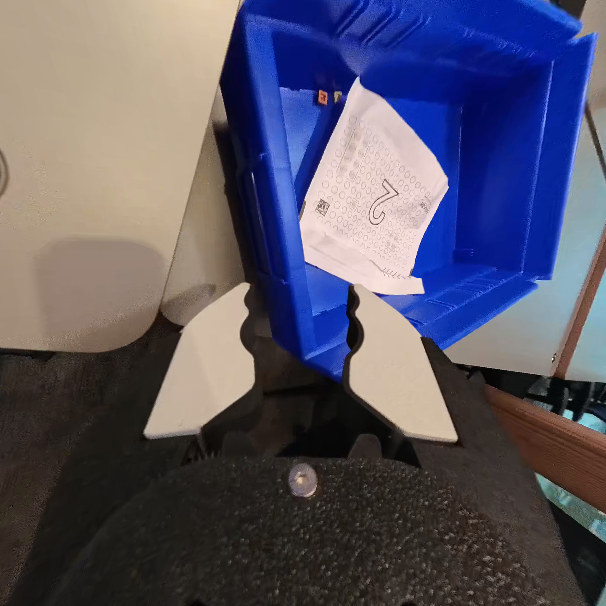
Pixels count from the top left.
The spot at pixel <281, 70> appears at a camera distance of 17 cm.
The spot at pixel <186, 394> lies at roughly 7 cm from the camera.
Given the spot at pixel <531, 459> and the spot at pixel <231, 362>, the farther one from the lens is the spot at pixel <531, 459>.
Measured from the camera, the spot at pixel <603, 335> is 109 cm away.
